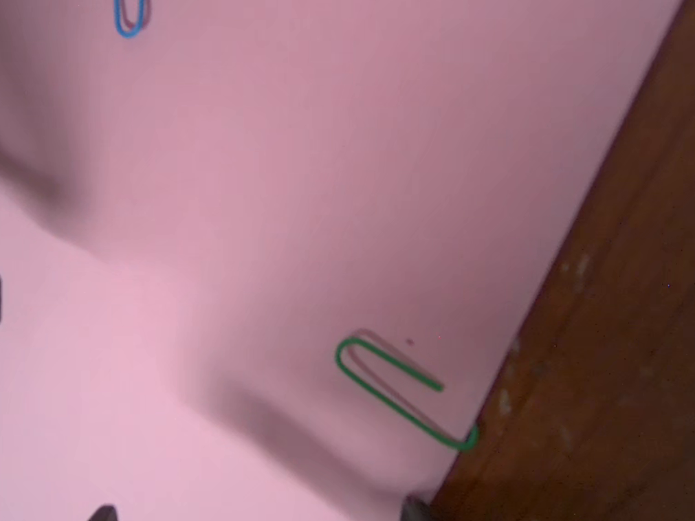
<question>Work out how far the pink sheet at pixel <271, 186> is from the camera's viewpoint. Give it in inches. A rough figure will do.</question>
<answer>4 in from the camera.</answer>
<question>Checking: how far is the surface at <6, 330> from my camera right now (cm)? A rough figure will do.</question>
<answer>Roughly 13 cm.</answer>
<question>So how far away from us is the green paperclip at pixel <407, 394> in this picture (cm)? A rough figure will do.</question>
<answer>Close to 9 cm.</answer>
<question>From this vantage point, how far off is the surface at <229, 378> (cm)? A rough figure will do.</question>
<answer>Around 10 cm.</answer>
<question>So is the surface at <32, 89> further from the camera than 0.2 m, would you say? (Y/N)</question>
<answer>N</answer>
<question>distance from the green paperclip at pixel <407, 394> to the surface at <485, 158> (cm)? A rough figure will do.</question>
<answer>Somewhere around 4 cm.</answer>
